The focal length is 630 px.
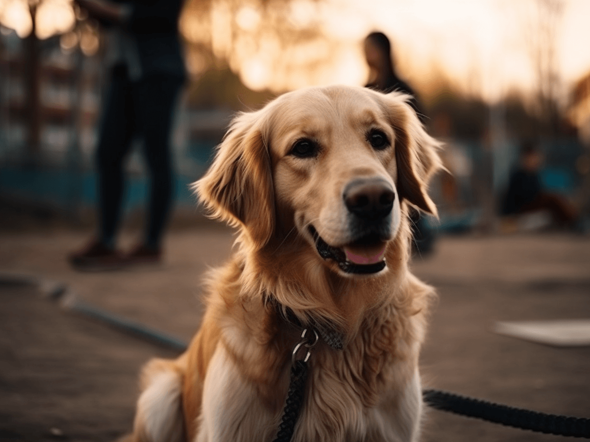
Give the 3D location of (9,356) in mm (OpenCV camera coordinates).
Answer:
(-1816, 862, 4061)

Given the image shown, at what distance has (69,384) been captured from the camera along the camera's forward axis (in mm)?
3547

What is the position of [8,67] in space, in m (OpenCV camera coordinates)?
(-11.62, -6.22, 25.89)

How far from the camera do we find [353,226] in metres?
2.20

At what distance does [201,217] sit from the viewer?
1889 centimetres

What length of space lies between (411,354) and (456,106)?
55557 mm

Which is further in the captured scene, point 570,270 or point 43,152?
point 43,152

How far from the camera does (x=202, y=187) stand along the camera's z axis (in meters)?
2.78

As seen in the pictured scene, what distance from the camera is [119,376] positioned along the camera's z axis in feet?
12.4

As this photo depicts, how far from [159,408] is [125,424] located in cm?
59

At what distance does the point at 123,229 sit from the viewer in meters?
15.8

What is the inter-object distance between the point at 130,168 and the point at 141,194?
1.34m

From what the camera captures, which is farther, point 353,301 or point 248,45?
point 248,45

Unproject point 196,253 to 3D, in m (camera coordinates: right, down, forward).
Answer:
(-1.51, 0.50, 9.76)

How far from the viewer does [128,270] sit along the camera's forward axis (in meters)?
6.99

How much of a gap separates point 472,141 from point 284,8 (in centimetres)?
3137

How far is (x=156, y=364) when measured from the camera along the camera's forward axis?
2.83 meters

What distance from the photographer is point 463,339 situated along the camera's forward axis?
458cm

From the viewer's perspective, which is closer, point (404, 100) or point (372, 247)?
point (372, 247)

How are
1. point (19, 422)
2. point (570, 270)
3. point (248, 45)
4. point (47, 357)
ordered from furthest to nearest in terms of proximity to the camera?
point (248, 45) → point (570, 270) → point (47, 357) → point (19, 422)

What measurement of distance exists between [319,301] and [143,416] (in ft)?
2.74

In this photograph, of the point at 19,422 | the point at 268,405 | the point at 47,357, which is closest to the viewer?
the point at 268,405

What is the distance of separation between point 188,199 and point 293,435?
59.0ft
